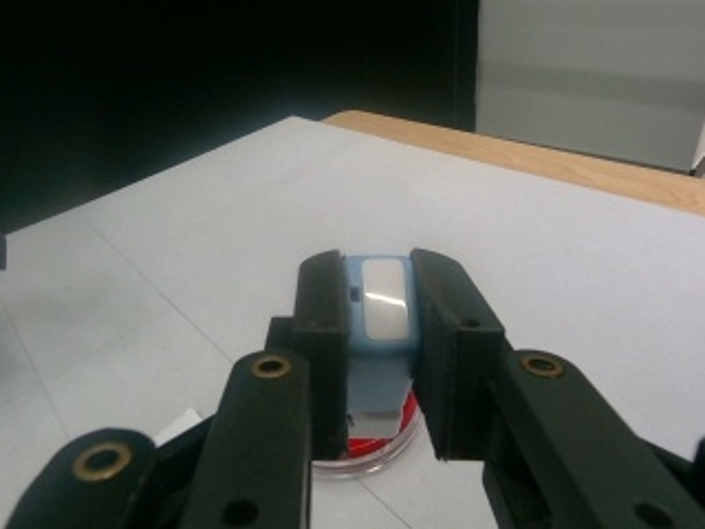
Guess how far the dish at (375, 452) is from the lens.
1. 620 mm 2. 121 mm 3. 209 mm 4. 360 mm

3

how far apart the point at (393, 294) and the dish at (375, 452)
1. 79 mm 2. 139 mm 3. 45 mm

2

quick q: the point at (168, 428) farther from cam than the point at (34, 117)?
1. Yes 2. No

2

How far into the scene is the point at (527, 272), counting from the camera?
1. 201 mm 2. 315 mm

2

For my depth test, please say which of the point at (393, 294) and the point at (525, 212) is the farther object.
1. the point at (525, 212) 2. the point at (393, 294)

1

